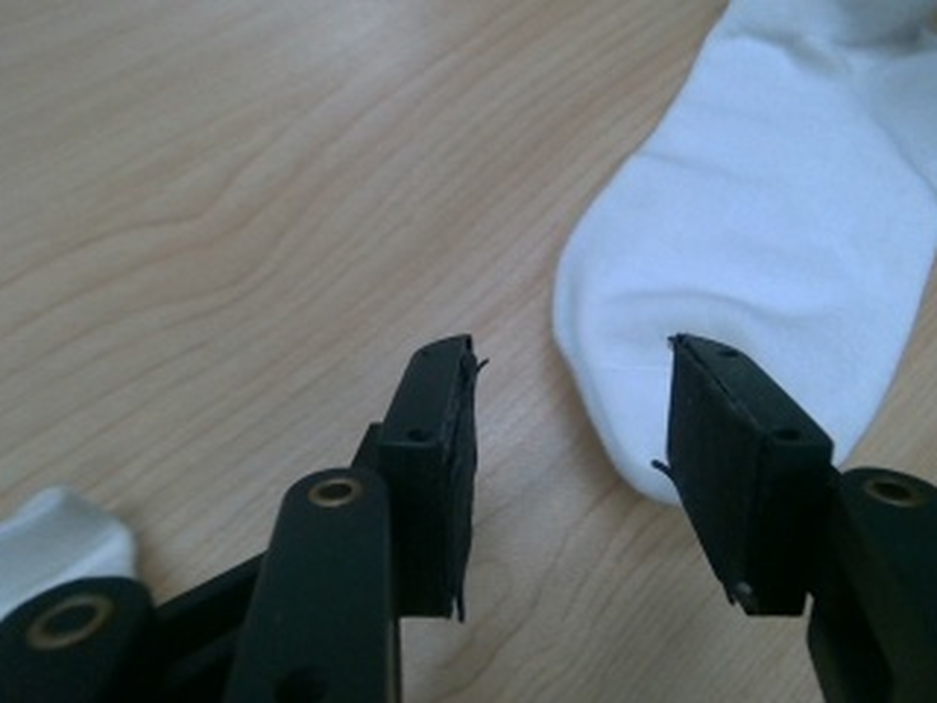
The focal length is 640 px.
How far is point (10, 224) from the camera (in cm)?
16.2
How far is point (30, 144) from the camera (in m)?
0.173
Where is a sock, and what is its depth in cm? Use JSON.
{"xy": [753, 241], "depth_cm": 16.0}
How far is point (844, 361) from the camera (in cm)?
14.6
